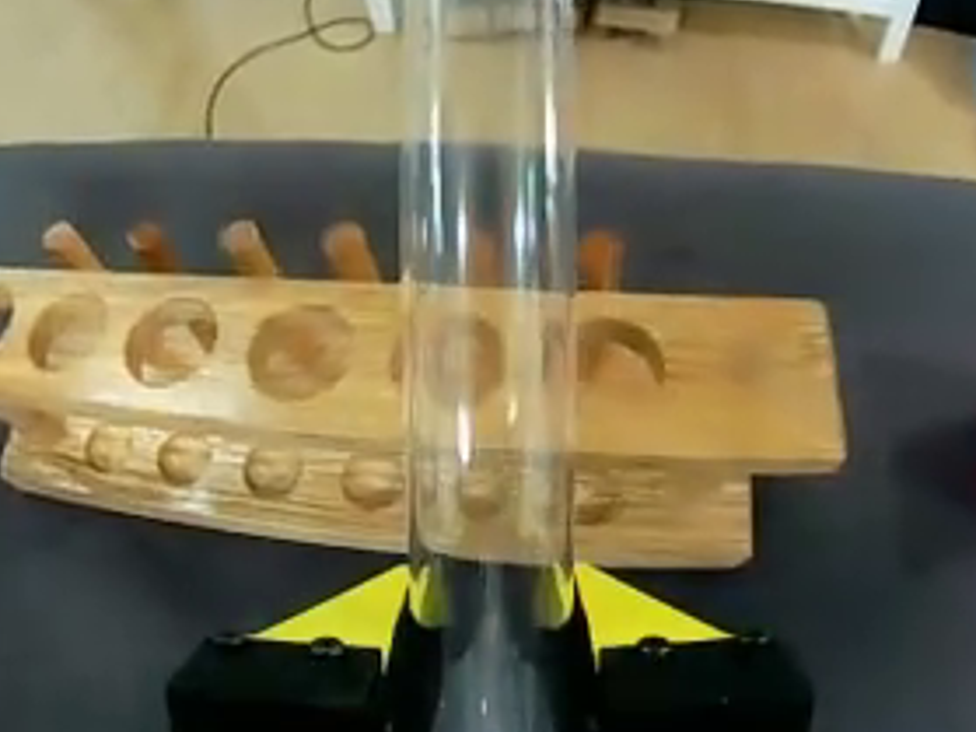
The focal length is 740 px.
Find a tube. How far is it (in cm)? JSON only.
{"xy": [484, 243], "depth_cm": 9.2}
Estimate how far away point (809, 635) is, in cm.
18.2
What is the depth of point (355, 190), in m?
0.279
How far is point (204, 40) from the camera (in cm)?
164.8
